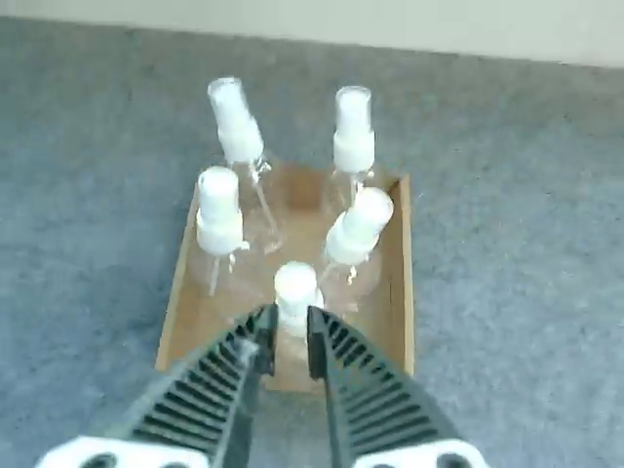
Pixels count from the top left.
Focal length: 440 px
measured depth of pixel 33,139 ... 15.2 inches.
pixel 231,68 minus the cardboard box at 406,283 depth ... 5.7 inches.
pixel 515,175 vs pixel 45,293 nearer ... Pixel 45,293.
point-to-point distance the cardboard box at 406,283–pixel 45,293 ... 10.1 inches.
